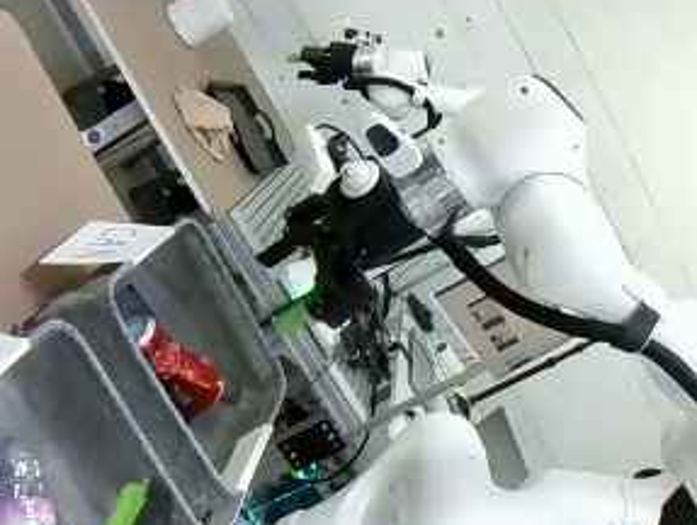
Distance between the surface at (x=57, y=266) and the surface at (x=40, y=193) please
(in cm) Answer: 11
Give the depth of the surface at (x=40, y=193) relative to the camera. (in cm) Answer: 89
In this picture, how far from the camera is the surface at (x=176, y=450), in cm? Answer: 69
